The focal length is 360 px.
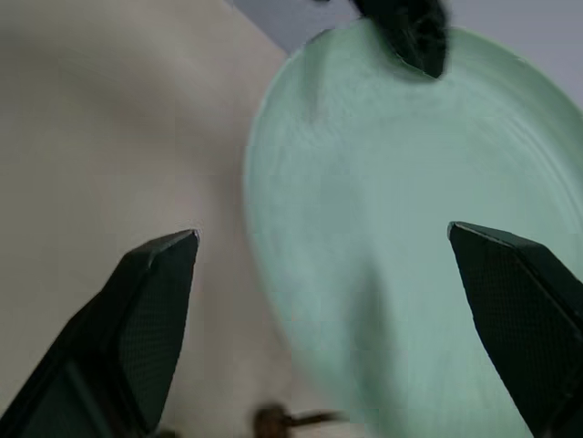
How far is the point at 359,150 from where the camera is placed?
161 mm

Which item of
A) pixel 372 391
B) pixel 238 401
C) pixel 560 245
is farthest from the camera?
pixel 238 401

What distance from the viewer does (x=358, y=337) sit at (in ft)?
0.402

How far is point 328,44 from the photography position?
16.2 centimetres

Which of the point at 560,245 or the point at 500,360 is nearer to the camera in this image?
the point at 500,360

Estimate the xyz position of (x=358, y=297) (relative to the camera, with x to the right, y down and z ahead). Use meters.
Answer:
(0.026, 0.028, 0.129)

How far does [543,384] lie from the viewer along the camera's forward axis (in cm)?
6.7

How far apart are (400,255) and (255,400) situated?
0.570ft

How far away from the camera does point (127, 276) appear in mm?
69

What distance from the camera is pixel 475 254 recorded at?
0.296 ft

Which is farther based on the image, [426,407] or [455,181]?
[455,181]

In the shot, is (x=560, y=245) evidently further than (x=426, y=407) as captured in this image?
Yes

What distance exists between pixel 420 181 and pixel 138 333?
0.452 ft

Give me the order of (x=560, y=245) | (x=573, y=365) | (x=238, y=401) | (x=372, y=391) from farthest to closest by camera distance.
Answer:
(x=238, y=401) → (x=560, y=245) → (x=372, y=391) → (x=573, y=365)

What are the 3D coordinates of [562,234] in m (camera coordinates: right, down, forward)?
(0.131, 0.007, 0.168)

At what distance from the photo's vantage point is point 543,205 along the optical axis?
177mm

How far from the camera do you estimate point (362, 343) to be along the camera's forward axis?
0.122m

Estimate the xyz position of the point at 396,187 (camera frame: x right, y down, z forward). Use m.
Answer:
(0.049, -0.014, 0.158)

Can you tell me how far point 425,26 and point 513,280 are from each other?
0.131 m

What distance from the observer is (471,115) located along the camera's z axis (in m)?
0.183

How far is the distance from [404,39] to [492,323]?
128 millimetres

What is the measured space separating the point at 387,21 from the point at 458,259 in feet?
0.364

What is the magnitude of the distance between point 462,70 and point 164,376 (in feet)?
0.638
